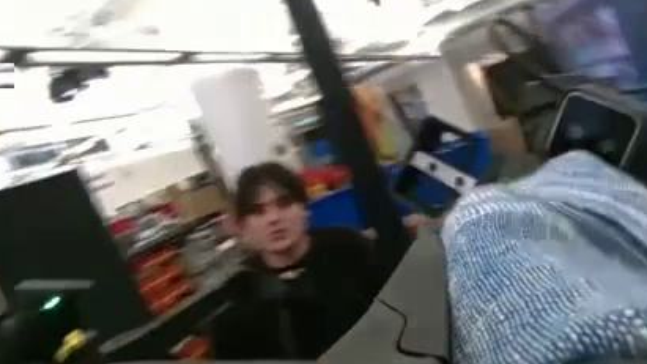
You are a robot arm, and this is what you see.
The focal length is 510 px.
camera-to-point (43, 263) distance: 2127 millimetres
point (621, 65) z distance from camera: 922 millimetres
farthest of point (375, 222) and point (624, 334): point (375, 222)
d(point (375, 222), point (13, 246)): 1954 millimetres
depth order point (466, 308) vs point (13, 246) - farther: point (13, 246)
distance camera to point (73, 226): 2276 millimetres
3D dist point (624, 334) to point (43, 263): 2364 millimetres
